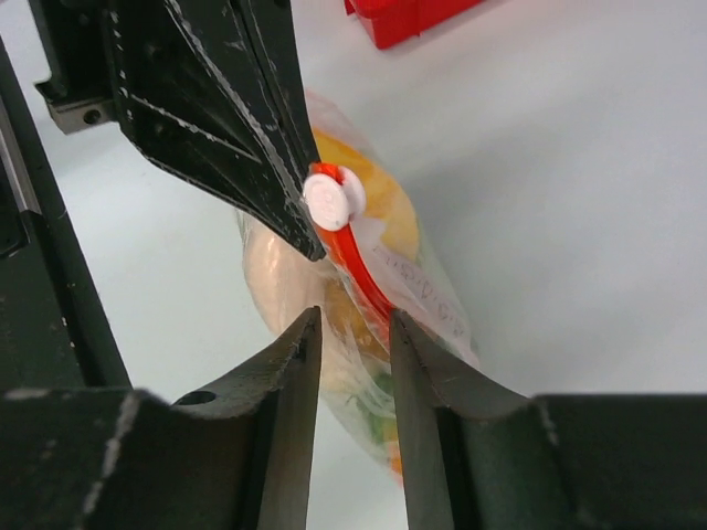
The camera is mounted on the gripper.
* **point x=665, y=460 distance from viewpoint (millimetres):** 31
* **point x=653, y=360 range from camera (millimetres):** 356
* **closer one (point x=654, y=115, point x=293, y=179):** point x=293, y=179
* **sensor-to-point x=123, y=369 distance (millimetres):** 423
